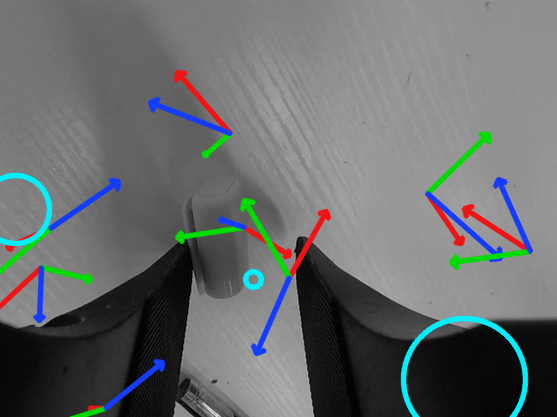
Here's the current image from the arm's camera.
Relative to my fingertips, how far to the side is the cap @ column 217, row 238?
0.8 centimeters left
